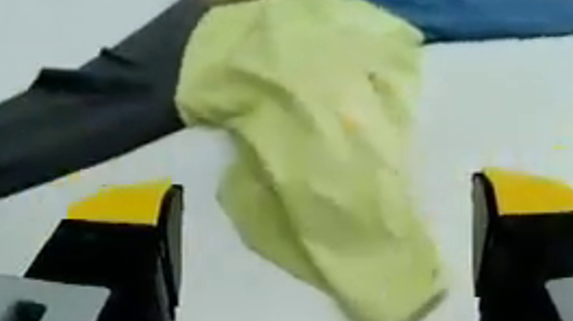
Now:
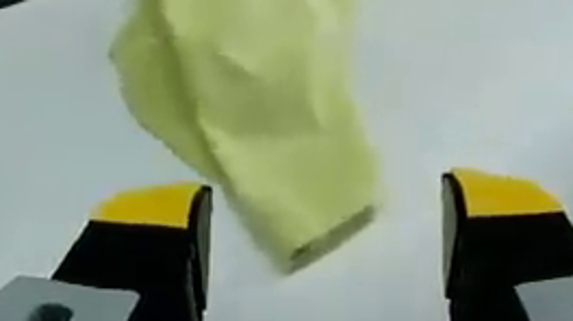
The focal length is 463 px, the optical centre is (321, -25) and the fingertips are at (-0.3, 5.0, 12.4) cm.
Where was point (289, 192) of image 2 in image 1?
[379, 288]
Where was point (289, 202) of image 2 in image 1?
[379, 296]
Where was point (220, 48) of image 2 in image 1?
[312, 187]
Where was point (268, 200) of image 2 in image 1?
[363, 297]
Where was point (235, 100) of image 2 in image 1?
[327, 223]
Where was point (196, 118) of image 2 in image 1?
[299, 240]
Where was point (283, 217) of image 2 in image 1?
[375, 308]
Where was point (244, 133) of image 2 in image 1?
[339, 248]
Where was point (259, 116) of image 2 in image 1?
[349, 233]
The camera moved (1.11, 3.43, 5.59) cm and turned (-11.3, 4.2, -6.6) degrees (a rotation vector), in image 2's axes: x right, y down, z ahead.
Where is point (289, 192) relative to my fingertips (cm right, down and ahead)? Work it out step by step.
Same point in image 1: (379, 288)
Lens distortion: too large to triangulate
Depth by eye ≈ 17.1 cm
Right of the camera ≈ -1.3 cm
Down from the camera ≈ 8.7 cm
From the fingertips = (right, down, depth) - fingertips = (-1.3, 8.7, 17.1) - (-0.3, 5.0, 12.4) = (-1.0, 3.7, 4.7) cm
Between the fingers? no
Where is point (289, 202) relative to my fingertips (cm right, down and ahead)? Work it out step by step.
Same point in image 1: (379, 296)
Lens distortion: too large to triangulate
Depth by eye ≈ 16.6 cm
Right of the camera ≈ -1.2 cm
Down from the camera ≈ 8.9 cm
From the fingertips = (right, down, depth) - fingertips = (-1.2, 8.9, 16.6) - (-0.3, 5.0, 12.4) = (-0.9, 3.9, 4.2) cm
Between the fingers? no
